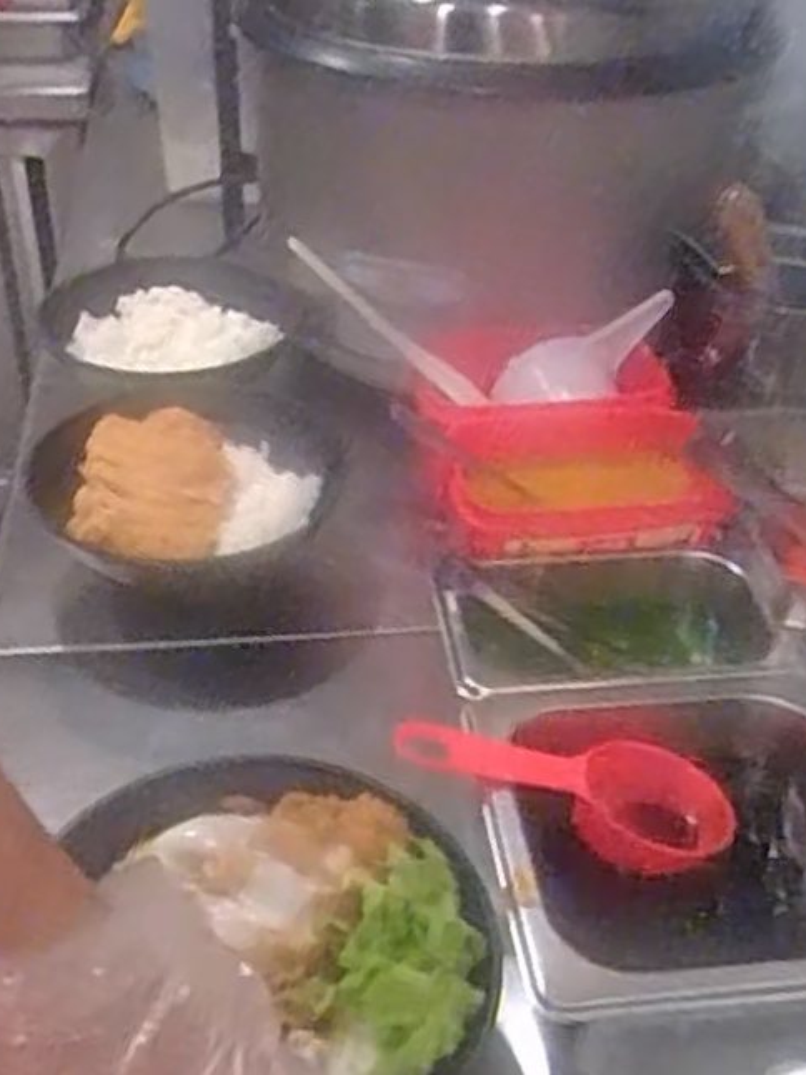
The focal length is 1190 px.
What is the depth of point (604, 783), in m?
0.514
